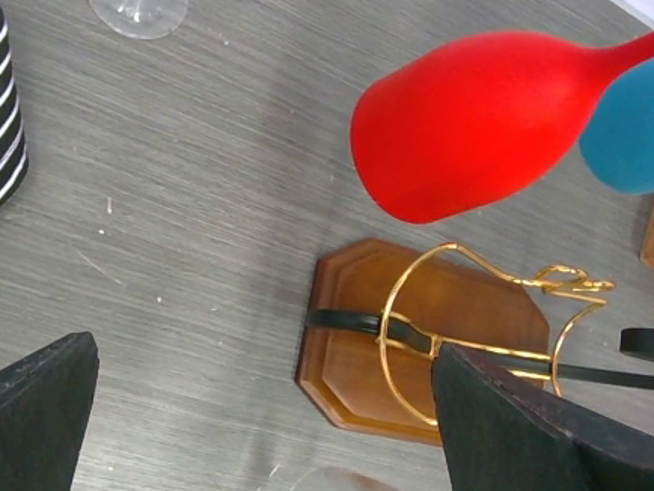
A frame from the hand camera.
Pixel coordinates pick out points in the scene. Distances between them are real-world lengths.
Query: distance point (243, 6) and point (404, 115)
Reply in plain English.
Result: Around 21.4 centimeters, point to point.
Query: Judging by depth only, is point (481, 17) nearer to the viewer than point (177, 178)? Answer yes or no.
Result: no
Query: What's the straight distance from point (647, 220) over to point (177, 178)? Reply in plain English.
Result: Estimated: 45.2 centimeters.
